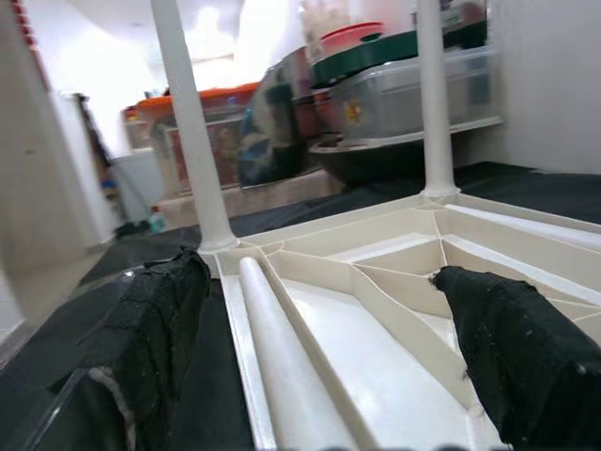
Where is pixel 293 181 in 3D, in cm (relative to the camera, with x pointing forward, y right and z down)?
(109.3, -2.4, -12.2)

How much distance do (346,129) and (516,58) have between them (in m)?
0.373

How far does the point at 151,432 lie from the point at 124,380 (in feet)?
0.049

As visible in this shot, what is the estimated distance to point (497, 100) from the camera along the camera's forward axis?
76.1cm

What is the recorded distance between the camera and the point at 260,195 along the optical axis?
1.091 m

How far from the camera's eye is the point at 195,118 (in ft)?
1.428

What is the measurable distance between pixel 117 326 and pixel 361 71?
81.9 centimetres

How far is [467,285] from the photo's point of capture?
89 mm

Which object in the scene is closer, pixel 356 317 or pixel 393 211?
pixel 356 317

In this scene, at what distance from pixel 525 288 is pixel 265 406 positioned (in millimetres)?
176

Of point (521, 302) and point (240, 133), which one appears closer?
point (521, 302)

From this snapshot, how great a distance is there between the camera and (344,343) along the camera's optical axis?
28.7 centimetres

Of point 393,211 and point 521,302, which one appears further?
point 393,211

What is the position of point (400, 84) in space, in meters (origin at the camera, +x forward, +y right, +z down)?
(0.720, 0.186, -0.265)

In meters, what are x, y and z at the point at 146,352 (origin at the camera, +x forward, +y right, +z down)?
(0.067, -0.027, 0.022)

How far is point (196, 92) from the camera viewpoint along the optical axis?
43.1 cm

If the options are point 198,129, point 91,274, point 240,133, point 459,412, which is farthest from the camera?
point 240,133

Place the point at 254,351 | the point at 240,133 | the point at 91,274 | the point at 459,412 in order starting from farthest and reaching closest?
the point at 240,133 → the point at 91,274 → the point at 254,351 → the point at 459,412

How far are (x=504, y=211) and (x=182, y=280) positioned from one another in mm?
450

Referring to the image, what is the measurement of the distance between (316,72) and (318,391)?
0.794 metres

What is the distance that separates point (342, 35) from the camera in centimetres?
114.3

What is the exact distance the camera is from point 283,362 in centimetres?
23.2

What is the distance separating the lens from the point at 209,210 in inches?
18.32
